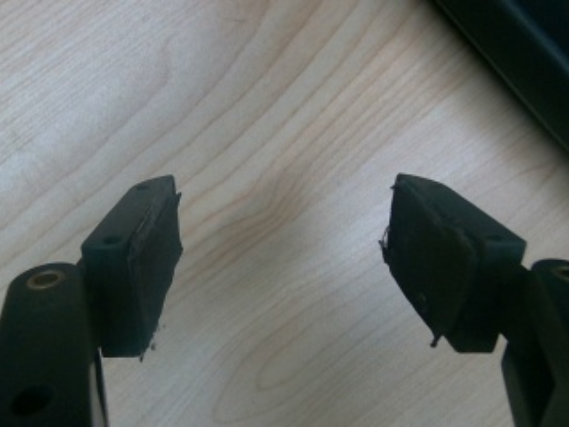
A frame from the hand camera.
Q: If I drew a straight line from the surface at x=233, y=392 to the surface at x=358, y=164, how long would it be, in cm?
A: As the crow flies, the surface at x=233, y=392 to the surface at x=358, y=164 is 10.4 centimetres.
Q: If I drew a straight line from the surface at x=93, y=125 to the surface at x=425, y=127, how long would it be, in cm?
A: As the crow flies, the surface at x=93, y=125 to the surface at x=425, y=127 is 13.1 centimetres.
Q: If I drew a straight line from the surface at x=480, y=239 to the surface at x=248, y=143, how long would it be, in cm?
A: As the crow flies, the surface at x=480, y=239 to the surface at x=248, y=143 is 9.7 centimetres.
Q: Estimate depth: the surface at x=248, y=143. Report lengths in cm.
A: From the lens, the surface at x=248, y=143 is about 15.1 centimetres away.
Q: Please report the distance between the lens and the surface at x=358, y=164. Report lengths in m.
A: The surface at x=358, y=164 sits 0.156 metres from the camera.
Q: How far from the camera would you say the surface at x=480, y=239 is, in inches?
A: Along the camera's viewing axis, the surface at x=480, y=239 is 3.0 inches out.
